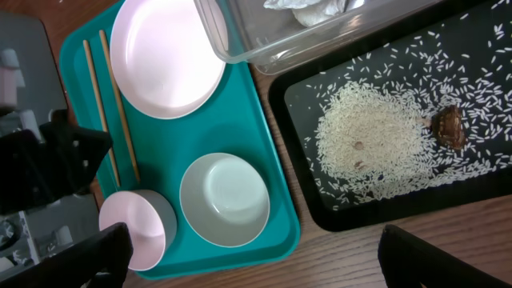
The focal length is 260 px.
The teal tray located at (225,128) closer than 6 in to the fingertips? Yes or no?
no
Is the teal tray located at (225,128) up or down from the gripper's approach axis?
down
